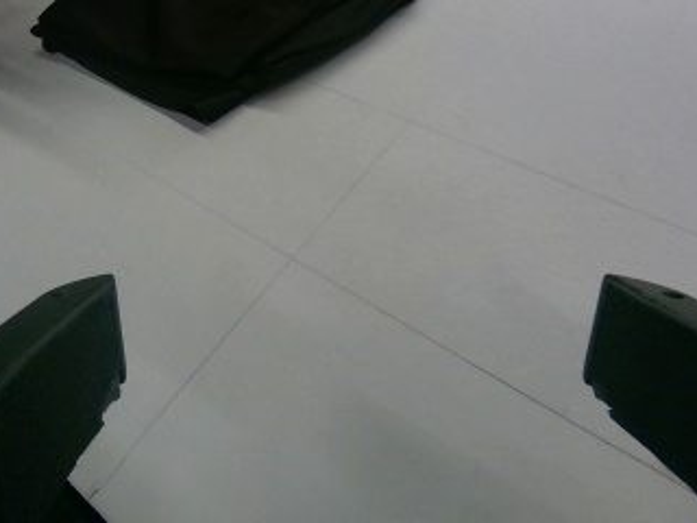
[request] Between pixel (x=613, y=295) and the garment at (x=208, y=42), what's the distance (centimetres)?
[reply] Estimated: 22.7 centimetres.
[request] Between pixel (x=29, y=371) and pixel (x=656, y=323), what's the distance (centimetres)?
[reply] Estimated: 9.7 centimetres.
[request] Between pixel (x=286, y=51) and pixel (x=175, y=349), what's the distance (centimetres)?
[reply] Estimated: 15.9 centimetres.
[request] Between pixel (x=362, y=225) and pixel (x=286, y=242), what's the distance (centimetres)?
[reply] Estimated: 3.2 centimetres.
